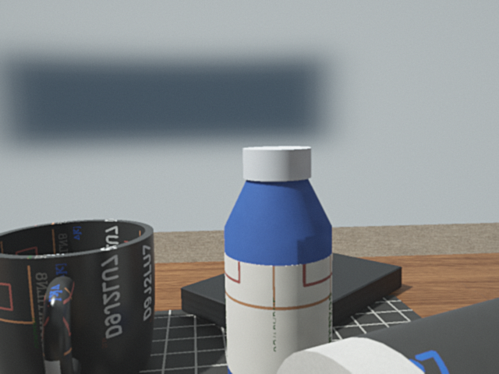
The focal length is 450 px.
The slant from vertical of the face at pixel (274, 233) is 26°.
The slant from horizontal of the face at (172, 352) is 0°.
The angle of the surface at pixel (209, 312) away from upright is 0°.
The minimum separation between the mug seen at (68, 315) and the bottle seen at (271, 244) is 1.7 inches.
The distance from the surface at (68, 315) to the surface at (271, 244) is 3.3 inches.
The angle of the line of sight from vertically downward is 83°.
